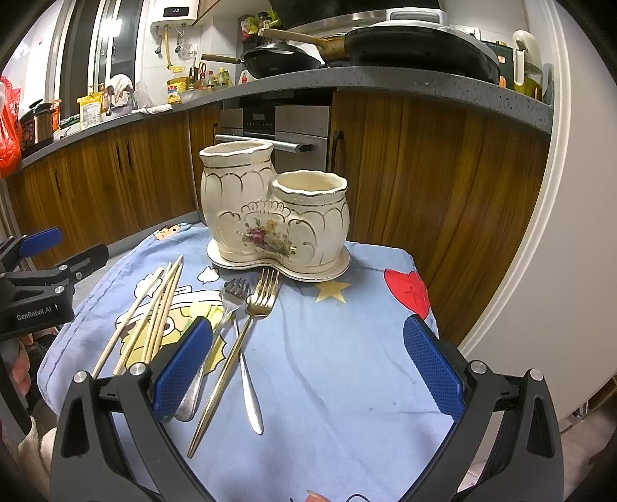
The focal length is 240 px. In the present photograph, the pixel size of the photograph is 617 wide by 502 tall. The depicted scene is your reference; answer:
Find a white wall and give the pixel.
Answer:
(559, 270)

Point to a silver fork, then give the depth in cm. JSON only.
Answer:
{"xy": [239, 332], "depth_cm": 22.2}

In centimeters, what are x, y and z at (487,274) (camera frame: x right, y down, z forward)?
(31.8, 3.7, 32.7)

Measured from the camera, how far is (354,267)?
30.8 centimetres

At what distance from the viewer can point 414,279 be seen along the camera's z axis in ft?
0.97

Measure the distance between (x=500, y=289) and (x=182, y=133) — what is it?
149.8cm

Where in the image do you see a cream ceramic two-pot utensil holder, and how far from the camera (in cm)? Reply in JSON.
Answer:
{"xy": [272, 211], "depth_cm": 23.7}

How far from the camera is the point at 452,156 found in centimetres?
31.2

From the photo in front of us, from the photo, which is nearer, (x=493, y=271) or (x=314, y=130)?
(x=493, y=271)

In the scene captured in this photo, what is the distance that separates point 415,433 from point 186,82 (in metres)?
1.92

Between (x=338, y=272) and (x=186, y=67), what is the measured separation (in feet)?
6.04

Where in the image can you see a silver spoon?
(193,390)

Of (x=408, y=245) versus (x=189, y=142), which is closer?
(x=408, y=245)

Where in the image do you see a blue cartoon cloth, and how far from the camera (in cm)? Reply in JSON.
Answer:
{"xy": [347, 348], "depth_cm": 21.1}

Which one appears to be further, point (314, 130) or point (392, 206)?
point (314, 130)

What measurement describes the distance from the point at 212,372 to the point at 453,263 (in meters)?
0.41

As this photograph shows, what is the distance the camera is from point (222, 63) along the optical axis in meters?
1.21

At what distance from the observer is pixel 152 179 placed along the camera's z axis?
1.10 meters

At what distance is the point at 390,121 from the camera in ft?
1.20

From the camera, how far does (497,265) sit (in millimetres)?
308

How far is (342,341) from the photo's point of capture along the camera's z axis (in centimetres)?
21.7

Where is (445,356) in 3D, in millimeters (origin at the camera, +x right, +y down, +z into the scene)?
(53, 39, 73)
